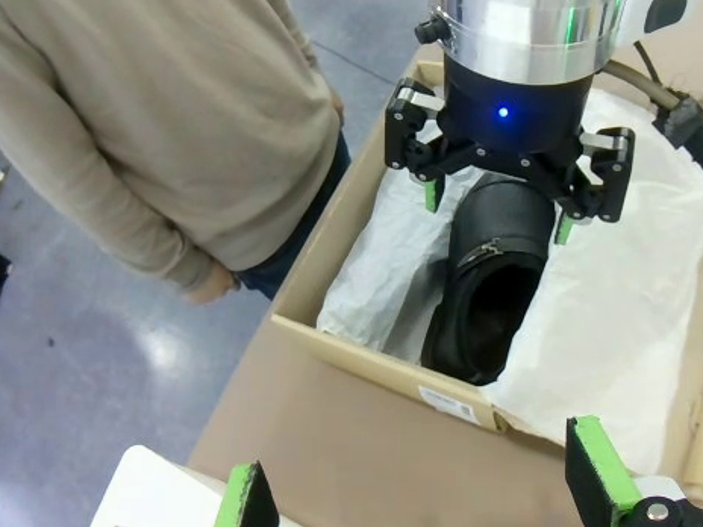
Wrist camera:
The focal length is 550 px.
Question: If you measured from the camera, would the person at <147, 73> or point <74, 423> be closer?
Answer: person at <147, 73>

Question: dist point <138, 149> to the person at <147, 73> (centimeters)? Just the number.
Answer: 9.5

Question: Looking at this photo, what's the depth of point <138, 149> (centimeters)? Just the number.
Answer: 59.6

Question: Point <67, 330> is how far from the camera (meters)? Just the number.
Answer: 2.142

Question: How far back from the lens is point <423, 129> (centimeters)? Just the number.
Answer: 32.1

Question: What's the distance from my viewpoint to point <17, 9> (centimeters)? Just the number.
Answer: 41.6

